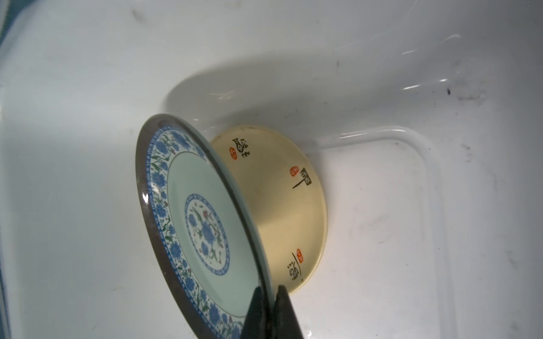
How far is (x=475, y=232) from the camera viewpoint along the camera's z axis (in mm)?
124

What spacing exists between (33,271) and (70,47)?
0.457 feet

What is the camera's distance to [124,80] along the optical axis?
12.3 centimetres

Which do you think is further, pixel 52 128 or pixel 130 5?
pixel 52 128

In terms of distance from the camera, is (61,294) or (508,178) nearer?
(508,178)

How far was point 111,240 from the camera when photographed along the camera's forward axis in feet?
0.562

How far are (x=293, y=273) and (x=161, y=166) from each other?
13.1cm

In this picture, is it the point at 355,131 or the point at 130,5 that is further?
the point at 355,131

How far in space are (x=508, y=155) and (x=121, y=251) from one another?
281 millimetres

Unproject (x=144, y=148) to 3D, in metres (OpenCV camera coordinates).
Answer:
(-0.083, -0.012, 0.134)

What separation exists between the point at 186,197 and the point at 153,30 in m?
0.091

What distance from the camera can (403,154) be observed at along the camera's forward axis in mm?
140

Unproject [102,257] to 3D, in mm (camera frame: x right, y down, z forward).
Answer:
(-140, 68, 165)

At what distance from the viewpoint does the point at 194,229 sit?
0.144 metres

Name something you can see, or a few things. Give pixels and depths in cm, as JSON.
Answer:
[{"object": "cream plate", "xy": [283, 209], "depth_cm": 17.5}]

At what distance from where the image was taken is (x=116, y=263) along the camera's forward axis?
173 mm

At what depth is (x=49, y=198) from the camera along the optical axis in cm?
14.1

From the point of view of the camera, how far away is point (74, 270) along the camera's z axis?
0.150m
